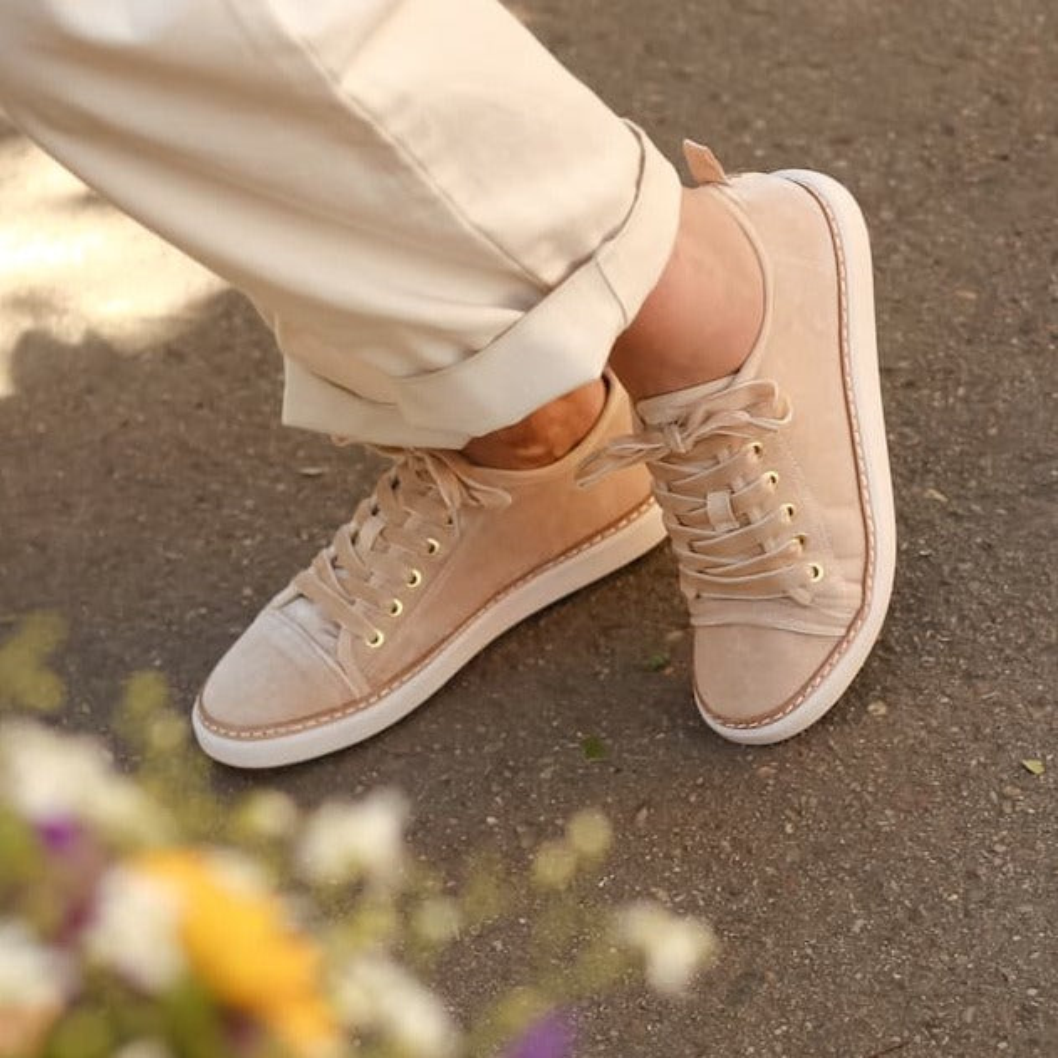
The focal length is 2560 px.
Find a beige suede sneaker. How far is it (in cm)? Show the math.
Pixel: (778, 471)
Opposite edges: (768, 738), (793, 175)
Size in pixels = √((793 - 768)² + (738 - 175)²) = 564 px
Physical size ≈ 24.5 cm
Depth = focal length × physical size / size in pixels = 2560 × 24.5 / 564 = 111.2 cm
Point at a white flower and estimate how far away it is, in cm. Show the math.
Pixel: (136, 931)
Opposite edges: (114, 867), (160, 991)
Size in pixels = √((160 - 114)² + (991 - 867)²) = 132 px
Physical size ≈ 3.9 cm
Depth = focal length × physical size / size in pixels = 2560 × 3.9 / 132 = 75.6 cm
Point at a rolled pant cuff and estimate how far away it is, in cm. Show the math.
Pixel: (518, 351)
Opposite edges: (304, 428), (673, 243)
Size in pixels = √((673 - 304)² + (428 - 243)²) = 413 px
Physical size ≈ 16.1 cm
Depth = focal length × physical size / size in pixels = 2560 × 16.1 / 413 = 99.8 cm
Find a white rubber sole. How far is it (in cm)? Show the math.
Pixel: (867, 451)
Opposite edges: (812, 723), (857, 205)
Size in pixels = √((857 - 812)² + (723 - 205)²) = 520 px
Physical size ≈ 23.1 cm
Depth = focal length × physical size / size in pixels = 2560 × 23.1 / 520 = 113.7 cm
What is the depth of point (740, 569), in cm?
110.9
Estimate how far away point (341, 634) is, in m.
1.172
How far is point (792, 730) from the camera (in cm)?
110.5
